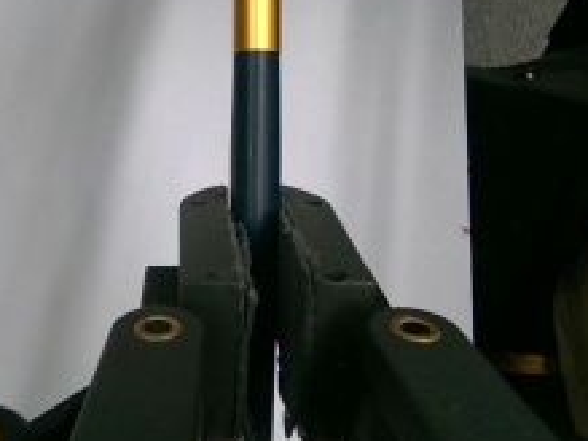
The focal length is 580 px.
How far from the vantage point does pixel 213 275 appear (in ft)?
0.265

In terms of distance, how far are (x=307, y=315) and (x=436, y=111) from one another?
7.36 inches

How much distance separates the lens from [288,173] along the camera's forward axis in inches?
9.05

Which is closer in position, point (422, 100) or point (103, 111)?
point (103, 111)

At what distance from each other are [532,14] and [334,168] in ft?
3.501

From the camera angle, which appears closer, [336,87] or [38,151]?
[38,151]

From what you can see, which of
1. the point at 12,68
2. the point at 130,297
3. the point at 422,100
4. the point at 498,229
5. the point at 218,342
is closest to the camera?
the point at 218,342

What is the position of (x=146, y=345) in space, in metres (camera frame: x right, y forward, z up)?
(-0.018, 0.068, -0.015)

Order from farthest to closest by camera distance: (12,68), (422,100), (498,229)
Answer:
(498,229), (422,100), (12,68)

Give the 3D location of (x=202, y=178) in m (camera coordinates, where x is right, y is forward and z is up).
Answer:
(-0.036, 0.223, 0.016)

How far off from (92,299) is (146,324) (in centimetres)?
13.9

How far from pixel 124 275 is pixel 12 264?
4.1 cm

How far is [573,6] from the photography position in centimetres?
47.4

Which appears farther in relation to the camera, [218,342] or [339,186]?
[339,186]

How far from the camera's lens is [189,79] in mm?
236

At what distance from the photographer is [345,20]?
258 millimetres

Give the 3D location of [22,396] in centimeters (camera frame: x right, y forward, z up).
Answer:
(-9.1, 18.6, -5.9)

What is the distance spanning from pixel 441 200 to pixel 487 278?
141 mm

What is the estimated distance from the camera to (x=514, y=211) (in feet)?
1.217

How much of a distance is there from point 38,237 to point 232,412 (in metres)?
0.149

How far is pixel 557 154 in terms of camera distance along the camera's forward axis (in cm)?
37.9

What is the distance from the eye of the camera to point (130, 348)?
0.067 meters

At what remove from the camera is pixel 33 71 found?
22.5 centimetres
